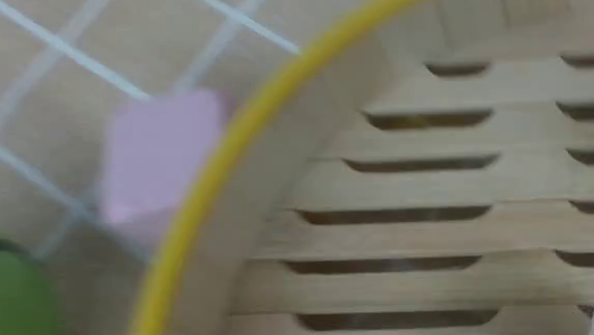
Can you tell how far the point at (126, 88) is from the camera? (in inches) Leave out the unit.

12.4

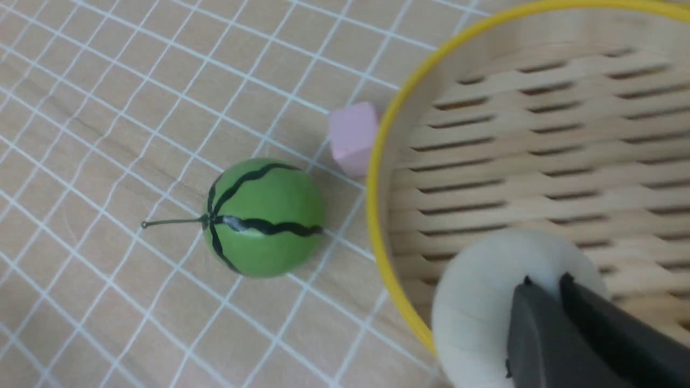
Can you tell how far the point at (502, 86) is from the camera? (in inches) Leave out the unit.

12.3

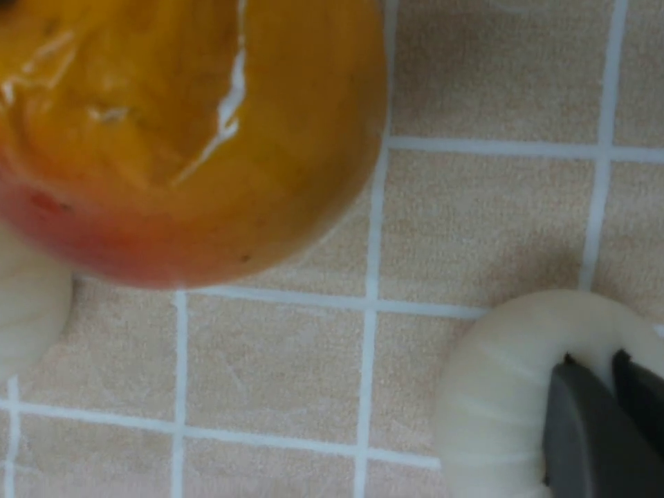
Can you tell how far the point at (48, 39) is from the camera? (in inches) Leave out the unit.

3.0

